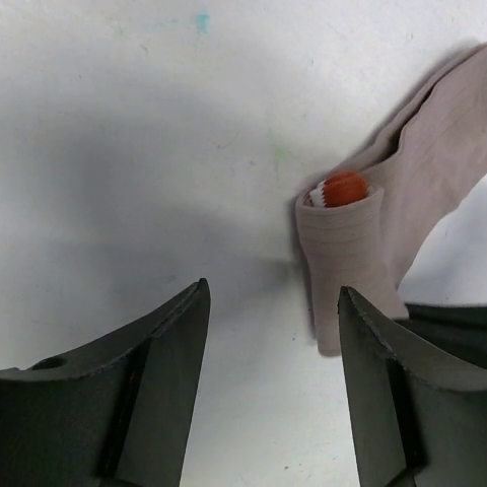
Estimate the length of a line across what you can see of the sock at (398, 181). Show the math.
Physical span ≈ 17.5 cm
Edges: (314, 321), (482, 44)
Span in pixels = √((482 - 314)² + (321 - 44)²) = 324 px
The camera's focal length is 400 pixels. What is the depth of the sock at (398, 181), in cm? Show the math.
Depth = focal length · physical span / span in pixels = 400 · 17.5 / 324 = 21.6 cm
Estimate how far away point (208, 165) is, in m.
0.150
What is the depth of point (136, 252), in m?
0.144
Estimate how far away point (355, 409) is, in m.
0.112
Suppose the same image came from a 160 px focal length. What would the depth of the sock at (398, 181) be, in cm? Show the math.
Depth = focal length · physical span / span in pixels = 160 · 17.5 / 324 = 8.6 cm
